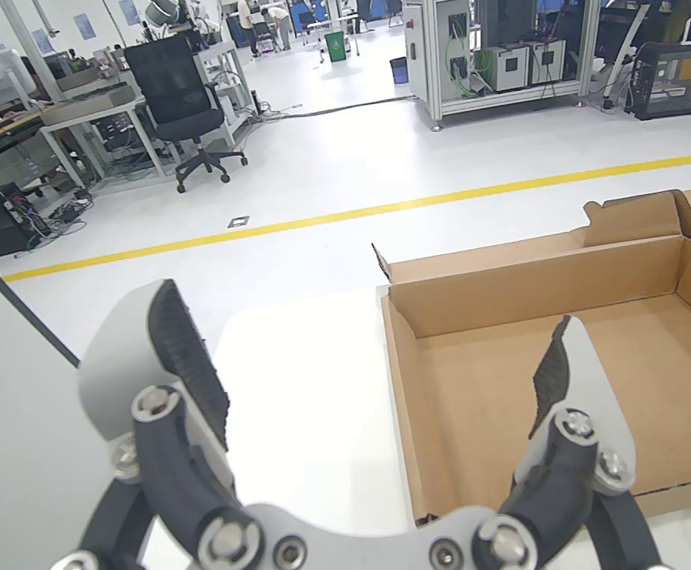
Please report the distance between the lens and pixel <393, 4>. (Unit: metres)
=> 5.55 m or so.
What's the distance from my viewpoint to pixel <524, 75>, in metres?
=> 2.68 m from the camera.
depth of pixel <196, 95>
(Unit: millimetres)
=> Roughly 2880 mm.
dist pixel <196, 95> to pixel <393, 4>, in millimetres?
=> About 4302 mm, straight-line.
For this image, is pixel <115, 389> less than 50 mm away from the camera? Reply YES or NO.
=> NO
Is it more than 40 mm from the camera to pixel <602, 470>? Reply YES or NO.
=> YES
